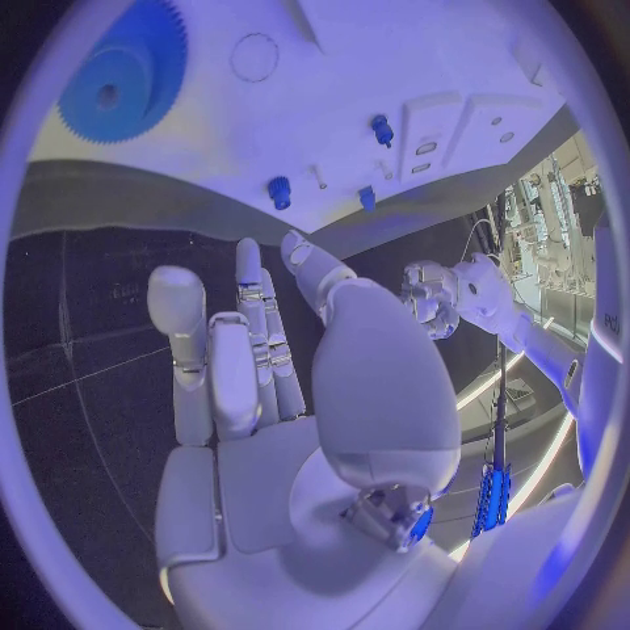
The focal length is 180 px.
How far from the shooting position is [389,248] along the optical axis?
0.661 m

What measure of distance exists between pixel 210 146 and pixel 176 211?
0.076 metres

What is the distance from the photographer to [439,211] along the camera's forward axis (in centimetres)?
37.8

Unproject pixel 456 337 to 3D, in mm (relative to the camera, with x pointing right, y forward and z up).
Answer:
(926, 887, -118)

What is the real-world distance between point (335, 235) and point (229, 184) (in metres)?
0.294

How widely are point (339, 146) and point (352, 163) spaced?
33mm

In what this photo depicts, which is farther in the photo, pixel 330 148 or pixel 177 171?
pixel 330 148

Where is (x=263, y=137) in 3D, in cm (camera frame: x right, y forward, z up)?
(-3.2, 9.8, 10.0)

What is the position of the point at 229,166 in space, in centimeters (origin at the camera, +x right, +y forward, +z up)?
(-6.2, 11.1, 9.3)

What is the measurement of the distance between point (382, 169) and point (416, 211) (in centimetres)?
27.1

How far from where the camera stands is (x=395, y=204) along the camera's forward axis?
11.11 inches

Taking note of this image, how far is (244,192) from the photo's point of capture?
0.492ft

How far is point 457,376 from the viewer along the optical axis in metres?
0.986

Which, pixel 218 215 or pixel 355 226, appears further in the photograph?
pixel 355 226

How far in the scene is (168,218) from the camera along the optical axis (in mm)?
132

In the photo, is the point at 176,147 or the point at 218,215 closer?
the point at 176,147

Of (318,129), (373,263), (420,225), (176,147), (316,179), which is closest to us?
(176,147)

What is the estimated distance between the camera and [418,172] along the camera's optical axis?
168 mm

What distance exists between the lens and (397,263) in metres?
0.669

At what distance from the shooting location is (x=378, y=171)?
0.173 meters

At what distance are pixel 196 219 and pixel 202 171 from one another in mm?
66

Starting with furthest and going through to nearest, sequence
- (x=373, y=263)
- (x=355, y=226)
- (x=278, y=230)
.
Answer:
(x=373, y=263) → (x=355, y=226) → (x=278, y=230)

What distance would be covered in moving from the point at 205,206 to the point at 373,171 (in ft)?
0.609
